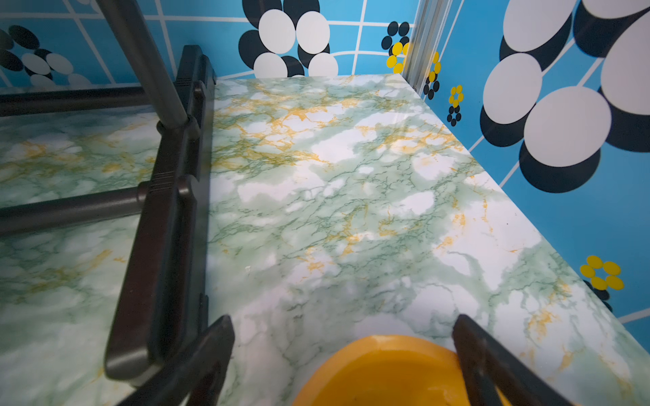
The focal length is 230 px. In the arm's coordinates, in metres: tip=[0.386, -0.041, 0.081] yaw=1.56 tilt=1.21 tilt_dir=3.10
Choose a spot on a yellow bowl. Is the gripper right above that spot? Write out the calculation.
Yellow bowl: pixel (377, 369)
Spot straight below the gripper: (328, 360)
Gap right in the image ≈ 0.019 m
Gap up in the image ≈ -0.011 m
Image right, in the arm's axes = (cos(yaw), sin(yaw)) = (cos(1.56), sin(1.56)) = (0.011, 1.000)
Image up, in the arm's axes = (-sin(yaw), cos(yaw)) = (-1.000, 0.011)
Move = gap right · image right + gap up · image up = 0.019 · (0.011, 1.000) + (-0.011) · (-1.000, 0.011) = (0.011, 0.019) m
Target = tip + move = (0.386, -0.041) + (0.011, 0.019) = (0.397, -0.022) m
Distance to move = √(0.011² + 0.019²) = 0.022 m
Lined up (within 0.02 m)? 0.022 ≥ 0.02, so no
